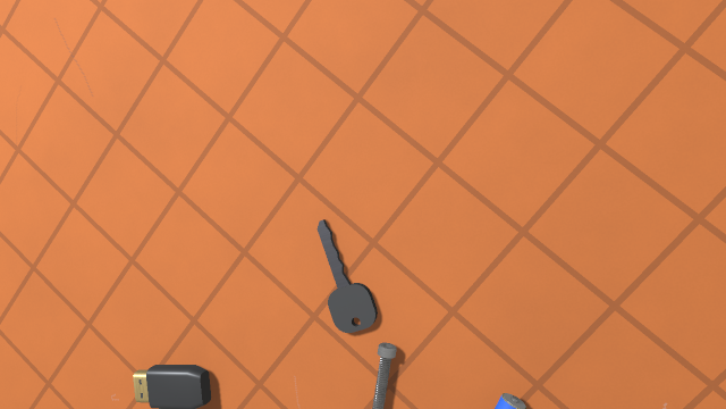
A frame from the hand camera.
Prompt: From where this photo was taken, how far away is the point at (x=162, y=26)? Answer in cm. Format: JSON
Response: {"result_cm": 26}

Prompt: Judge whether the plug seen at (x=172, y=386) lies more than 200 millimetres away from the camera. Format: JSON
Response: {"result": true}

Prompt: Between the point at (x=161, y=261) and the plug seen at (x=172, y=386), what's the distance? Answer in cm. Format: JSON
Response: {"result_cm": 6}

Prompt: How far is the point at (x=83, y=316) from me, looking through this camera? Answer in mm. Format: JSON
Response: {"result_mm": 284}

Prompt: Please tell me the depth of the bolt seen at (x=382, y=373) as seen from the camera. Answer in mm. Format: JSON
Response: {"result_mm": 234}

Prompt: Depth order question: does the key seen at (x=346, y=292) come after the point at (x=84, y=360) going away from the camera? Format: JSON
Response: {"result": false}

